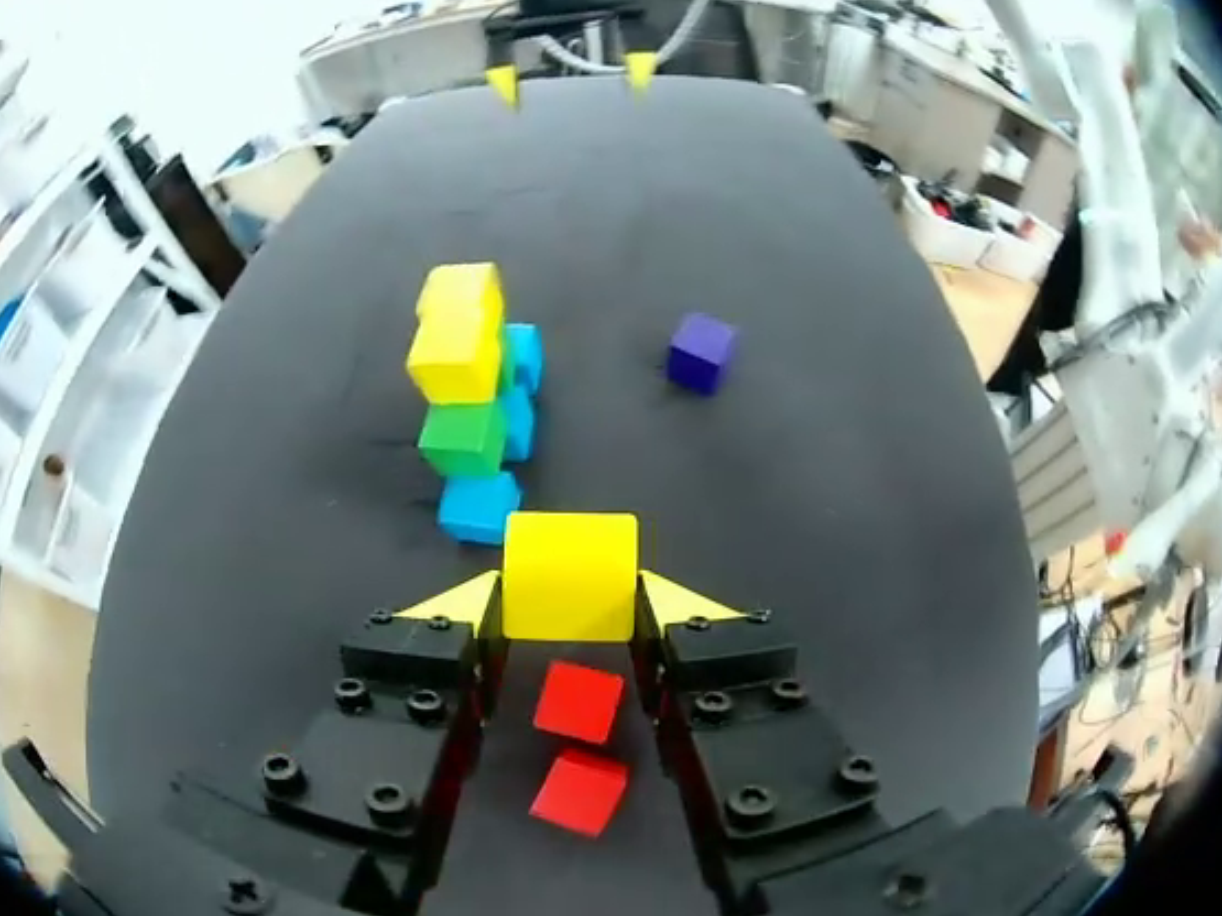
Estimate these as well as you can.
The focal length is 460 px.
[request] In which direction, leftward or rightward from the camera, would a sideways sweep of the green cube @ (461, 437) bring it into contact with the purple cube @ (701, 349)?
[reply] rightward
[request] If the purple cube @ (701, 349) should be pushed toward the blue cube @ (474, 507), do the fingers go on its right or left side in the camera image?
[reply] right
